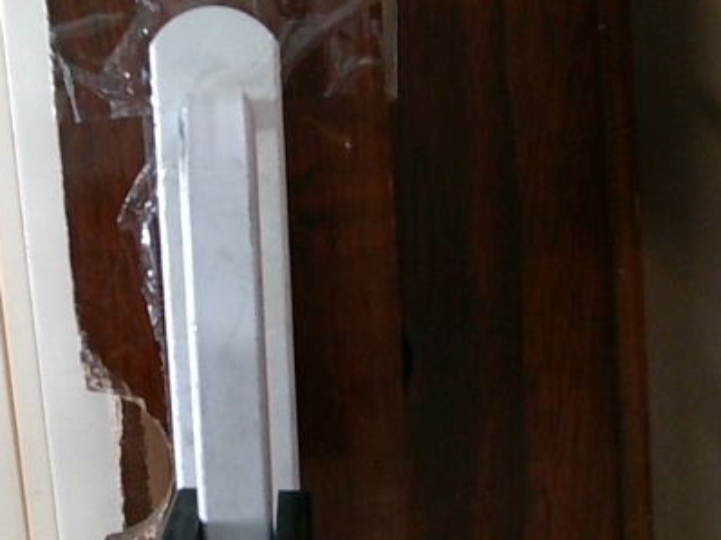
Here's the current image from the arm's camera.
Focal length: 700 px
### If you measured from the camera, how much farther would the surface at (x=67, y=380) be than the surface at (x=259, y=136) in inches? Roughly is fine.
5

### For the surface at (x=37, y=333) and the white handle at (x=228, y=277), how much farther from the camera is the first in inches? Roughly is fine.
5

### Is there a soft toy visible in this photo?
No, there is not.

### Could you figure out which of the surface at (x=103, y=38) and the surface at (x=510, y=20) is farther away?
surface at (x=510, y=20)

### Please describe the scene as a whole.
A long, pale bar on a backplate with a rounded top runs along a dark reddish-brown surface with a wood-like grain. Torn, clear plastic film clings to the surface around it, and a white strip runs along the left side. Two dark gripper tips are visible at the bottom edge, on either side of the bar.

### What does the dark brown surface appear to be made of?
It appears to be made of wood or a material with a wood-grain finish.

